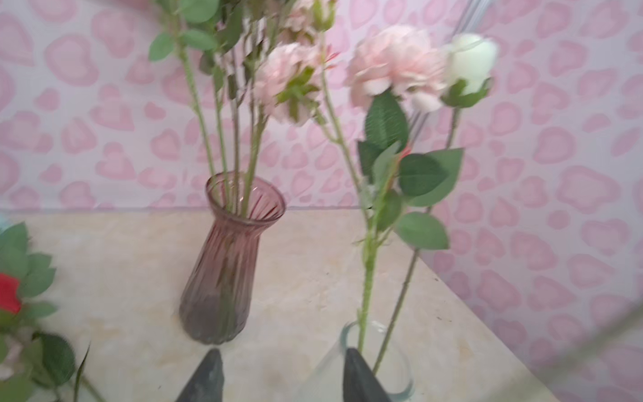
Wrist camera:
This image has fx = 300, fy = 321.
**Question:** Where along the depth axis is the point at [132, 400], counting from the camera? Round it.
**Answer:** Roughly 13 inches.

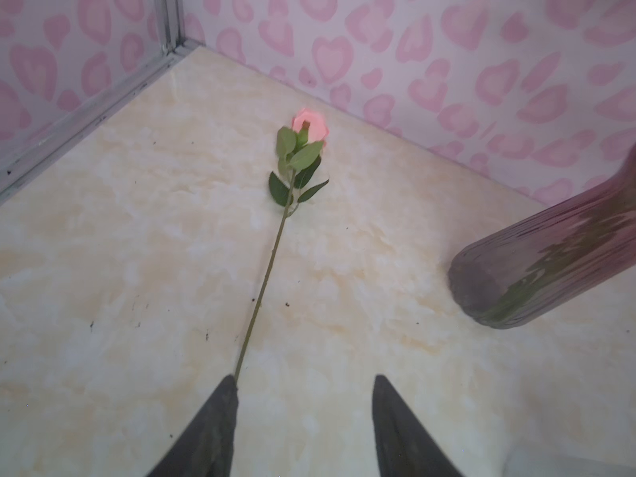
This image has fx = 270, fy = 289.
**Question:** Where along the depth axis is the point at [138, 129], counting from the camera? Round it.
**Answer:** Roughly 13 inches.

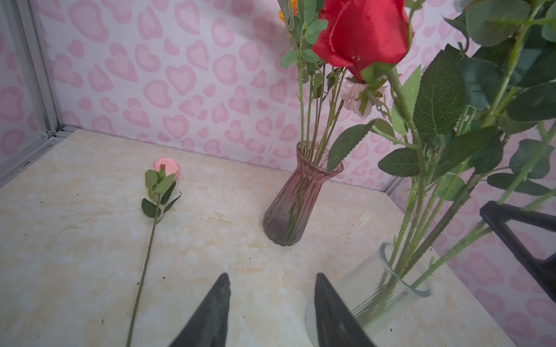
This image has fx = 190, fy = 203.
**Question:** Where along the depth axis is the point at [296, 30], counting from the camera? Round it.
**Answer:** Roughly 12 inches.

